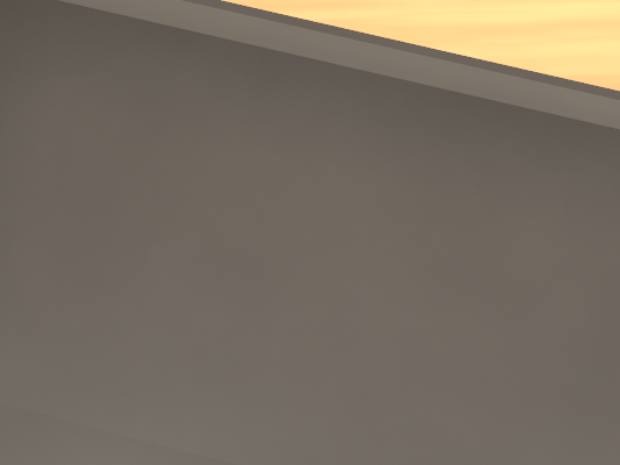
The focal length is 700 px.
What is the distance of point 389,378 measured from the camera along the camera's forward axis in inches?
9.09

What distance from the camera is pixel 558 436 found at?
22.7cm

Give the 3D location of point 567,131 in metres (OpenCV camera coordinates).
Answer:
(0.084, -0.033, 0.225)

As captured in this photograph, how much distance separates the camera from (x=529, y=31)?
229mm

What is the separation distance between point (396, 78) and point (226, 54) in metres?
0.06

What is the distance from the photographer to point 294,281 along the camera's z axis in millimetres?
233

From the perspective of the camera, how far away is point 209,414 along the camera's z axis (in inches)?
9.29

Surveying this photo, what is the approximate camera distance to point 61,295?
9.43 inches

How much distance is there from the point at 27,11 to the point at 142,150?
62 mm

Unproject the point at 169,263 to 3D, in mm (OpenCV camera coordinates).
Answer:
(-47, 10, 236)

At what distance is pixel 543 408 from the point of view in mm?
227

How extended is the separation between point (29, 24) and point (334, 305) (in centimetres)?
14.0

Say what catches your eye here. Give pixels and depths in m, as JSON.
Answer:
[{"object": "tray", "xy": [313, 263], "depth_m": 0.232}]

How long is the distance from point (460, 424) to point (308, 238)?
3.13 inches

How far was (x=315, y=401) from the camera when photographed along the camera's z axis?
0.23m
